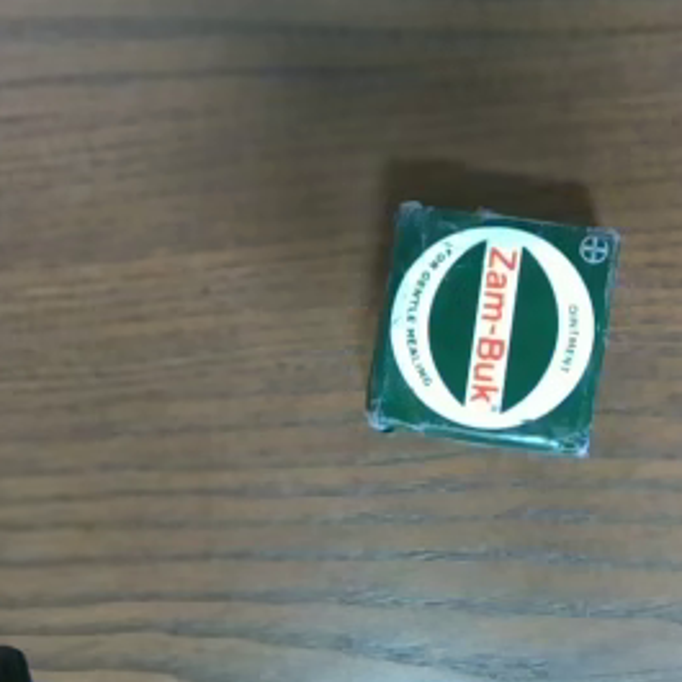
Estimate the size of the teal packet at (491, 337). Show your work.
Real span ≈ 6.2 cm
Edges: (478, 441), (507, 216)
Apparent span = √((507 − 478)² + (441 − 216)²) = 227 px
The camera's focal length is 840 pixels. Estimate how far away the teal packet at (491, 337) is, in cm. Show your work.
Depth = focal length × real span ÷ apparent span = 840 × 6.2 ÷ 227 = 22.9 cm
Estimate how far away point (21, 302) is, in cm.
26.4
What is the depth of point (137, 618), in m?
0.260
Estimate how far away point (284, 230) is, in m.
0.260
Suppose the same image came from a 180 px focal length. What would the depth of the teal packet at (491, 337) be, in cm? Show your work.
Depth = focal length × real span ÷ apparent span = 180 × 6.2 ÷ 227 = 4.9 cm
